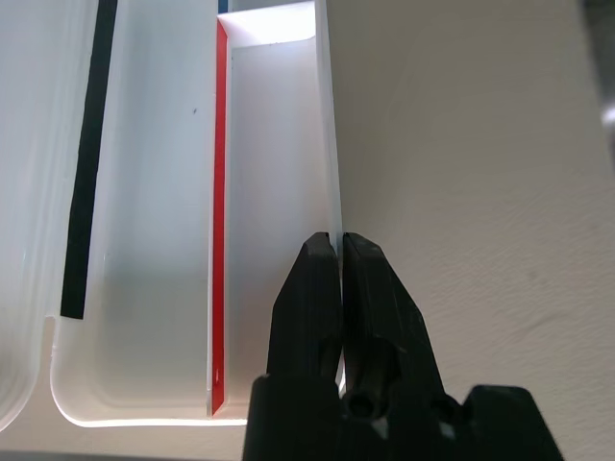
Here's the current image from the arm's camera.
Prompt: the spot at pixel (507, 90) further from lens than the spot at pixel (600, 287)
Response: yep

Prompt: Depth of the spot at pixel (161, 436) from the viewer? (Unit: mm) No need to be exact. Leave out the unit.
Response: 119

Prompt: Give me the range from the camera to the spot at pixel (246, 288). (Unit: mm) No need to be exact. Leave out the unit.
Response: 122

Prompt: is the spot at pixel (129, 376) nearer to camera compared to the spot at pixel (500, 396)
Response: nope

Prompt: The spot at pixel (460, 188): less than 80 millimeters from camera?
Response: nope

